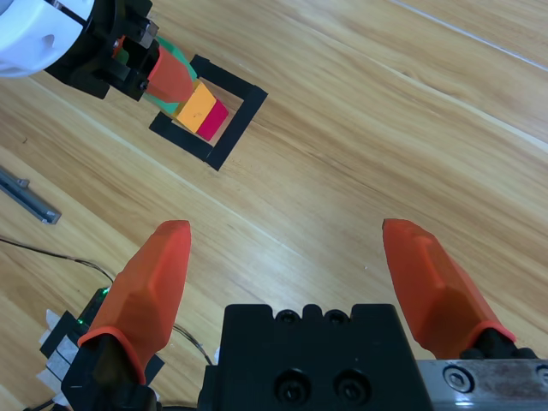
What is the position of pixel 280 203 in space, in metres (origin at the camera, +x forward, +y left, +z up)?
(0.355, -0.007, 0.010)

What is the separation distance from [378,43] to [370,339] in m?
0.360

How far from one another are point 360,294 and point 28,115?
17.83 inches

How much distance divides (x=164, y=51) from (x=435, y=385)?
22.4 centimetres

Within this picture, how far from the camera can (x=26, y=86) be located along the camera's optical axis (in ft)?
1.391

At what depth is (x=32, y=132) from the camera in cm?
41.5

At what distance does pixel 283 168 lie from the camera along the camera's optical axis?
1.176 feet

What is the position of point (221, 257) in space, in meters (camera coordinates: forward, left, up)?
(0.360, 0.056, -0.048)

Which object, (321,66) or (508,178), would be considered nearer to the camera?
(508,178)

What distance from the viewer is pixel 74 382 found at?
0.074 meters

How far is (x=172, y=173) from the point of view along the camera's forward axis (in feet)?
1.243

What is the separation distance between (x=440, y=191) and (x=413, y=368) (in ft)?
0.975

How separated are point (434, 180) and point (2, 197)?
0.504 m

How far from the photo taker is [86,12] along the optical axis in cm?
14.6

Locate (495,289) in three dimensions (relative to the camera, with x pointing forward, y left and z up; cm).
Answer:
(31.4, -20.9, -7.3)

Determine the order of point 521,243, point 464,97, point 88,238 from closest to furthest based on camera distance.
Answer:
point 521,243 → point 464,97 → point 88,238

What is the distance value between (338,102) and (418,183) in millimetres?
118

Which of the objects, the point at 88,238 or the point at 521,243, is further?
the point at 88,238

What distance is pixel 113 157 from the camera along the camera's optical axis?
393mm

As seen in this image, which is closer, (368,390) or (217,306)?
(368,390)

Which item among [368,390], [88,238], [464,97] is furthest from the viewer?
[88,238]

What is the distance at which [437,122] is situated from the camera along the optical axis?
0.337 meters

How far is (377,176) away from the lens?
0.342 m
